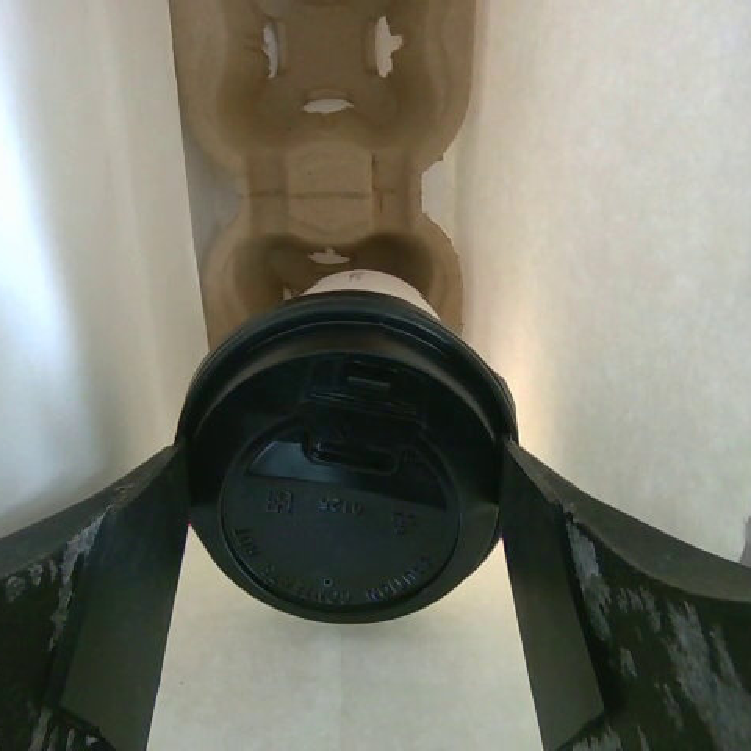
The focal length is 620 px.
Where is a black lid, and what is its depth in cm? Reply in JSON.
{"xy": [343, 426], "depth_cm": 14.1}
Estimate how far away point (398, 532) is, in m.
0.151
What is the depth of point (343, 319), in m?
0.142
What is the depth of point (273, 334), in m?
0.142
